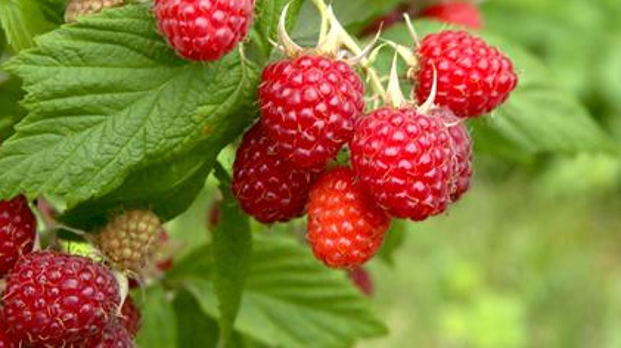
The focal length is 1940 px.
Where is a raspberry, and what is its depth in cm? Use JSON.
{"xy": [204, 3], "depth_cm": 36.2}
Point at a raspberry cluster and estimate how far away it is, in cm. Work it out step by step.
Location: (375, 143)
Edges: (239, 202), (514, 75)
Size in the image = √((514 - 239)² + (202 - 75)²) = 303 px
Actual size ≈ 5.9 cm
Depth = focal length × actual size / size in the image = 1940 × 5.9 / 303 = 37.8 cm
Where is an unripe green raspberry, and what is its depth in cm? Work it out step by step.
Location: (130, 239)
Edges: (106, 257), (158, 218)
Size in the image = √((158 - 106)² + (257 - 218)²) = 65 px
Actual size ≈ 1.3 cm
Depth = focal length × actual size / size in the image = 1940 × 1.3 / 65 = 38.8 cm
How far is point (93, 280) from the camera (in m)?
0.38
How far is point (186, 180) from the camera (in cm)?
39.7
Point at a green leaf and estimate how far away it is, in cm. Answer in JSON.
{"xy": [109, 109], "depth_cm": 37.8}
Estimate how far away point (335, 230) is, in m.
0.38
